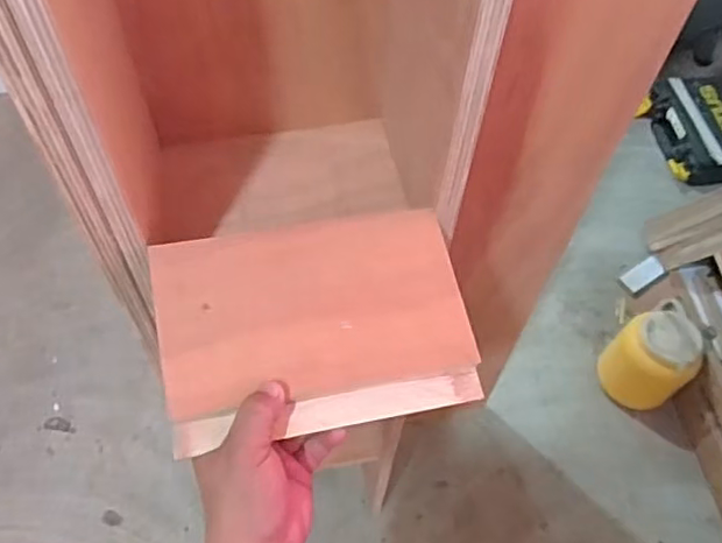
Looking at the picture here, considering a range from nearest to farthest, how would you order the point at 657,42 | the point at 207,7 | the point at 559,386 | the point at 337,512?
the point at 207,7, the point at 657,42, the point at 337,512, the point at 559,386

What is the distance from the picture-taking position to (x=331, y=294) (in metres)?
0.491

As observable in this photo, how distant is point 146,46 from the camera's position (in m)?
0.530

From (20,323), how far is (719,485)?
1491 mm

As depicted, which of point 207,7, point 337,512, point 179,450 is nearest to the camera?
point 179,450

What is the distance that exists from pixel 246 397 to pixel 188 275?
98 millimetres

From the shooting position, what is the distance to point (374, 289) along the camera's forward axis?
0.493 m

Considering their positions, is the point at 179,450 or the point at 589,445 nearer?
the point at 179,450

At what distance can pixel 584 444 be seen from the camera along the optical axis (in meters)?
1.460

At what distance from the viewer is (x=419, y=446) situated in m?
1.401

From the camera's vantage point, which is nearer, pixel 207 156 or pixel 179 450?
pixel 179 450

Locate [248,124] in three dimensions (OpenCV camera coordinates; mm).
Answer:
(-104, -136, 623)

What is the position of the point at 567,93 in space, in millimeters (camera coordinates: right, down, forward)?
(205, -177, 680)

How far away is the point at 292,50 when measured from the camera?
0.568 metres

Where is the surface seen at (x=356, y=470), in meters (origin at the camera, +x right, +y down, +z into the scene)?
(-0.009, 0.394, 1.368)

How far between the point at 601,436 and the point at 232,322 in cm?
119.5

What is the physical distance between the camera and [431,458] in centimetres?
139.3

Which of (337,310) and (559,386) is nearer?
(337,310)

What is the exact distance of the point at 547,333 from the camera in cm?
154.8

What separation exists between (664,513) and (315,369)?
1.198 m

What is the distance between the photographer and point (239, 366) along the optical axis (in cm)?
46.5

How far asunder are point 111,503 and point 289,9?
1.122 meters

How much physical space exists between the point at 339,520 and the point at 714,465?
0.747 metres
